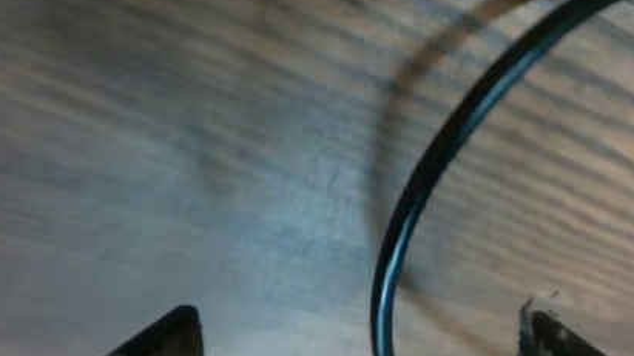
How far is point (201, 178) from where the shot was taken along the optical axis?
0.366 feet

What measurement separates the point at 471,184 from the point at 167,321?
0.221 feet

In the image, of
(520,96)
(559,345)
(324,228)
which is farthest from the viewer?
(324,228)

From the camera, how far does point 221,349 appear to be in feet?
0.469

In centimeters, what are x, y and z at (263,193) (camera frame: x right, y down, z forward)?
(-1.2, 0.3, 11.3)

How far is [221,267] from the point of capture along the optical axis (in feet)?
0.413

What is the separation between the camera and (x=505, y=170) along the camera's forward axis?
0.107 meters

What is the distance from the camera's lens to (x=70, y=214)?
11.9 cm

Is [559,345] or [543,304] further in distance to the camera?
[543,304]

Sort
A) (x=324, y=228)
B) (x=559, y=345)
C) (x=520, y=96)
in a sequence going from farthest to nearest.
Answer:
1. (x=324, y=228)
2. (x=520, y=96)
3. (x=559, y=345)

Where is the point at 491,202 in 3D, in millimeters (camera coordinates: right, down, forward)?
(40, 6, 112)

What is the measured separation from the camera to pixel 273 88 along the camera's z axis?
9.9 cm

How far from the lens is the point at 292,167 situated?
109 mm

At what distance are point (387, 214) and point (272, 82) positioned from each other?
0.133 ft

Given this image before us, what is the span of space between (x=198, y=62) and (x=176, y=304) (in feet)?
0.219

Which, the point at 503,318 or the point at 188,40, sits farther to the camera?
the point at 503,318

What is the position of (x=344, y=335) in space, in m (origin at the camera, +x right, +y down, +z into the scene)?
(0.008, 0.043, 0.138)

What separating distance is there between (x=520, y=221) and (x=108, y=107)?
3.68 inches

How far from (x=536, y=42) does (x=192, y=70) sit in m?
0.065

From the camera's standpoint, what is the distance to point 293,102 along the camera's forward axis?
0.101 m

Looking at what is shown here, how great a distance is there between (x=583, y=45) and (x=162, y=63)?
0.081 m

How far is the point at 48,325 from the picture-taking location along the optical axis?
14.0 centimetres

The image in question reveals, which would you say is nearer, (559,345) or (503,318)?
(559,345)
